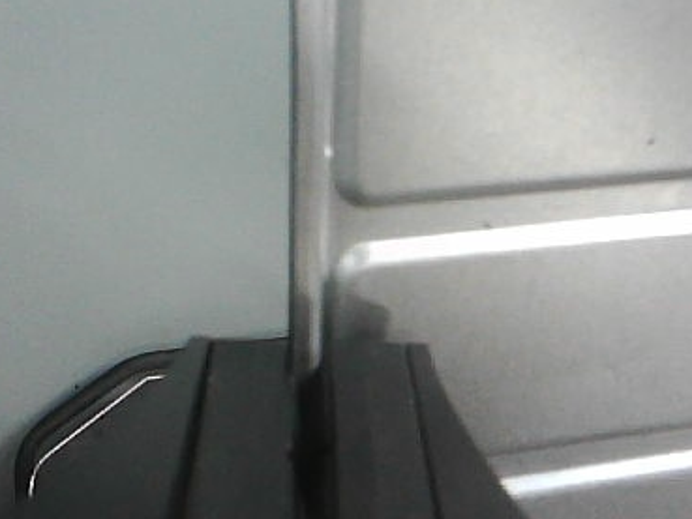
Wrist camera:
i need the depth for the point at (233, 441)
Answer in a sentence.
From where the picture was taken, the point at (233, 441) is about 96 millimeters away.
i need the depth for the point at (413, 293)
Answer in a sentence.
From where the picture was taken, the point at (413, 293) is about 142 millimeters away.
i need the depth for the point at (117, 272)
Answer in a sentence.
From where the picture was taken, the point at (117, 272) is about 939 millimeters away.
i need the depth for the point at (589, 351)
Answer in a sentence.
From where the picture was taken, the point at (589, 351) is about 157 millimeters away.
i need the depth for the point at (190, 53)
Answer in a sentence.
From where the picture was taken, the point at (190, 53) is about 921 millimeters away.
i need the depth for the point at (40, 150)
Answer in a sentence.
From where the picture was taken, the point at (40, 150) is about 871 millimeters away.
